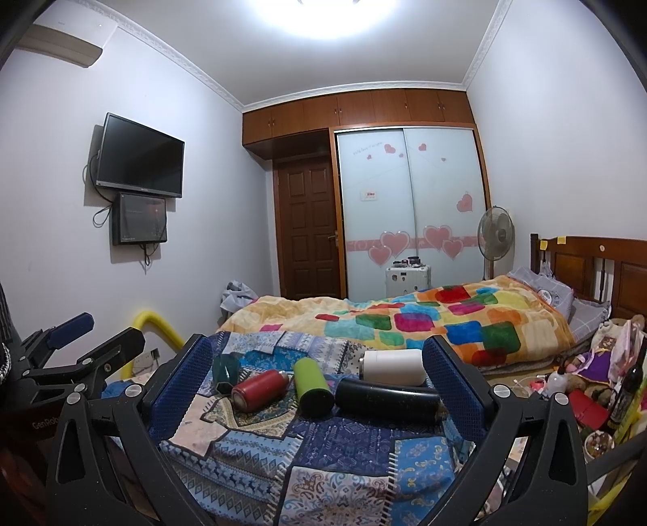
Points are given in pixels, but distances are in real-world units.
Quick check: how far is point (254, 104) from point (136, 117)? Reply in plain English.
About 1.68 meters apart.

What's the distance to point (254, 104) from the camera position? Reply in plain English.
Roughly 2.40 meters.

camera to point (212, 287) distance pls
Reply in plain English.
Somewhere near 2.00 meters.

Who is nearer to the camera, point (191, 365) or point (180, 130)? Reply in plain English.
The nearer one is point (191, 365).

